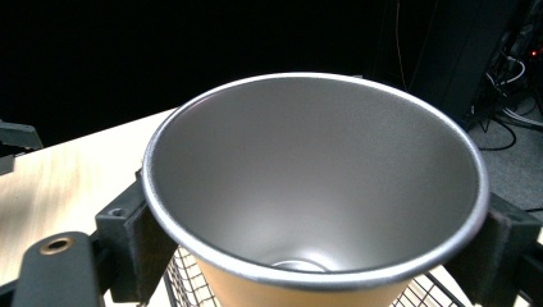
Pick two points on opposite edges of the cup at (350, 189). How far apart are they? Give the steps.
True size ≈ 7.6 cm
Opposite edges: (144, 189), (488, 189)
Size in the image = 488 − 144 = 344 px
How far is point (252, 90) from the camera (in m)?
0.100
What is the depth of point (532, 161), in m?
1.286
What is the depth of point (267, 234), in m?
0.125
